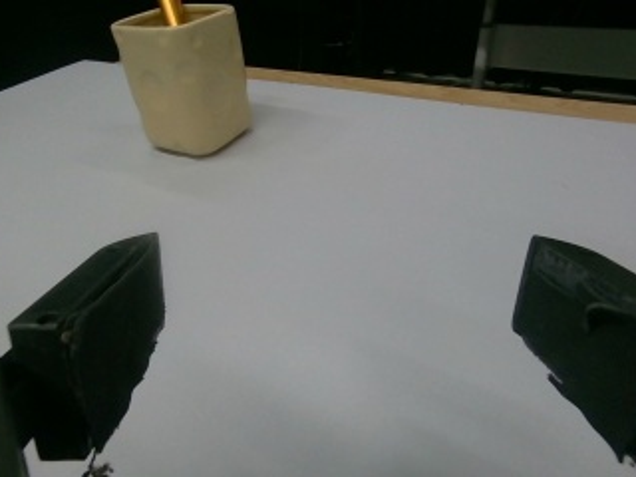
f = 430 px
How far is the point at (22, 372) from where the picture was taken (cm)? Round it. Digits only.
6
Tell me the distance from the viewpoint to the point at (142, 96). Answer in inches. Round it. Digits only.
14
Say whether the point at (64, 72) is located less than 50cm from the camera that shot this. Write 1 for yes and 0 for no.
0
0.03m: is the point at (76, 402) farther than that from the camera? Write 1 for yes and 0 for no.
1
